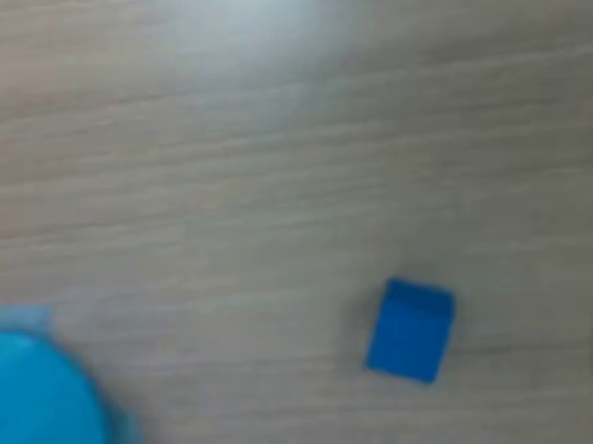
Query: I need the blue bin seen at (33, 422) at the blue cube seen at (415, 319). Do I move it left or right in the picture?
Result: Right
Query: Does the blue cube seen at (415, 319) measure over 1 cm across? (Y/N)
Result: Y
Query: When the blue cube seen at (415, 319) is moved to the blue bin seen at (33, 422), is the motion up or down in the image?
Result: Down
